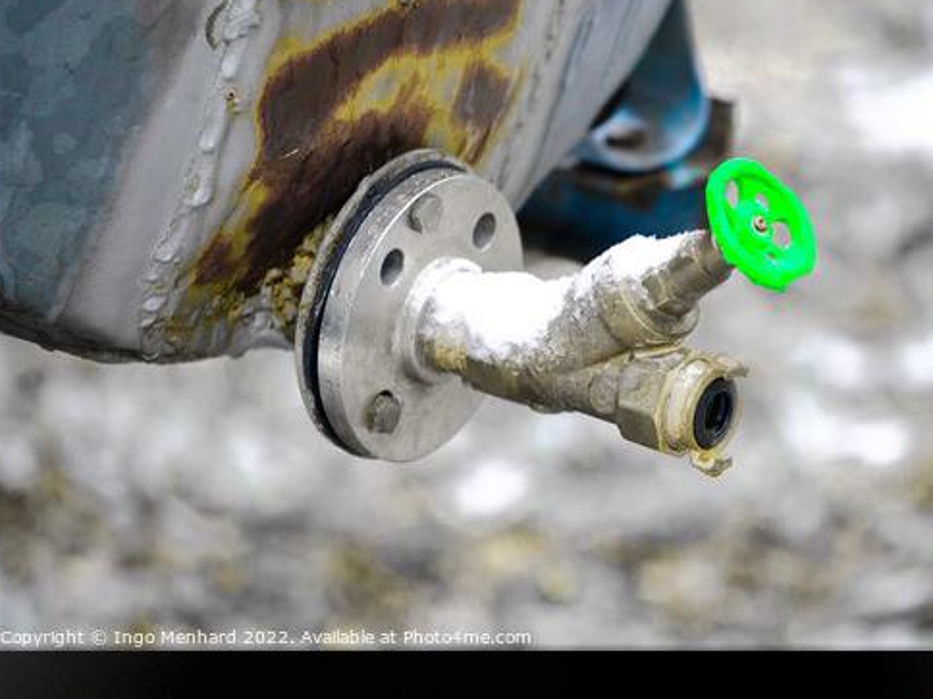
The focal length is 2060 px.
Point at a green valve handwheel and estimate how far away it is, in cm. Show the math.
Location: (758, 222)
Endpoints: (719, 164), (795, 280)
Span in the image = sqrt((795 - 719)**2 + (280 - 164)**2) = 139 px
True span ~ 6.3 cm
Depth = focal length * true span / span in the image = 2060 * 6.3 / 139 = 93.4 cm
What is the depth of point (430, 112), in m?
1.12
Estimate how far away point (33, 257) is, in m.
0.98
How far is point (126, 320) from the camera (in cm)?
102.5
